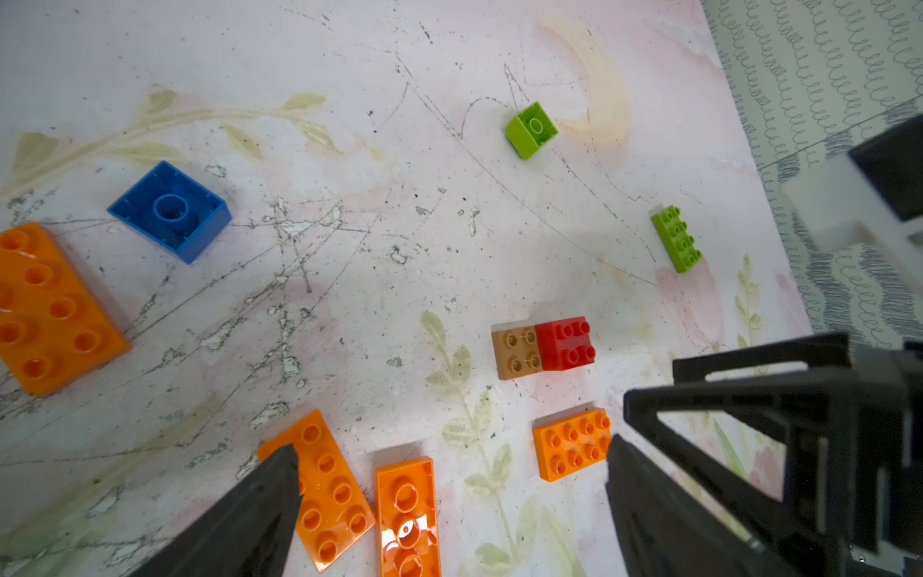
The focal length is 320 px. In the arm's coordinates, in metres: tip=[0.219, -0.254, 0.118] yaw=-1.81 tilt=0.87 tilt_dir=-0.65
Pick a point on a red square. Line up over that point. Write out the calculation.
Red square: at (565, 349)
Going straight down, the gripper lands at: (376, 428)
Offset right in the picture ≈ 0.121 m
Offset up in the picture ≈ 0.044 m
Picture right, in the arm's axes = (cos(yaw), sin(yaw)) = (cos(-1.81), sin(-1.81)) = (-0.237, -0.972)
Picture up, in the arm's axes = (-sin(yaw), cos(yaw)) = (0.972, -0.237)
Move = offset right × picture right + offset up × picture up = 0.121 × (-0.237, -0.972) + 0.044 × (0.972, -0.237) = (0.014, -0.128) m
New position = tip + move = (0.219, -0.254) + (0.014, -0.128) = (0.233, -0.382) m
Length of the move = √(0.014² + (-0.128)²) = 0.129 m
Lined up already (within 0.02 m)? 0.129 ≥ 0.02, so no
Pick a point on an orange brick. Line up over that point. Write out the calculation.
Orange brick: at (334, 515)
Going straight down, the gripper lands at: (376, 428)
Offset right in the picture ≈ -0.020 m
Offset up in the picture ≈ -0.036 m
Picture right, in the arm's axes = (cos(yaw), sin(yaw)) = (cos(-1.81), sin(-1.81)) = (-0.237, -0.972)
Picture up, in the arm's axes = (-sin(yaw), cos(yaw)) = (0.972, -0.237)
Move = offset right × picture right + offset up × picture up = -0.020 × (-0.237, -0.972) + (-0.036) × (0.972, -0.237) = (-0.030, 0.028) m
New position = tip + move = (0.219, -0.254) + (-0.030, 0.028) = (0.189, -0.226) m
Length of the move = √((-0.030)² + 0.028²) = 0.041 m
Lined up already (within 0.02 m)? 0.041 ≥ 0.02, so no
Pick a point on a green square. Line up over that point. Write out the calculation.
Green square: at (530, 131)
Going straight down, the gripper lands at: (376, 428)
Offset right in the picture ≈ 0.107 m
Offset up in the picture ≈ 0.211 m
Picture right, in the arm's axes = (cos(yaw), sin(yaw)) = (cos(-1.81), sin(-1.81)) = (-0.237, -0.972)
Picture up, in the arm's axes = (-sin(yaw), cos(yaw)) = (0.972, -0.237)
Move = offset right × picture right + offset up × picture up = 0.107 × (-0.237, -0.972) + 0.211 × (0.972, -0.237) = (0.180, -0.154) m
New position = tip + move = (0.219, -0.254) + (0.180, -0.154) = (0.399, -0.408) m
Length of the move = √(0.180² + (-0.154)²) = 0.237 m
Lined up already (within 0.02 m)? 0.237 ≥ 0.02, so no
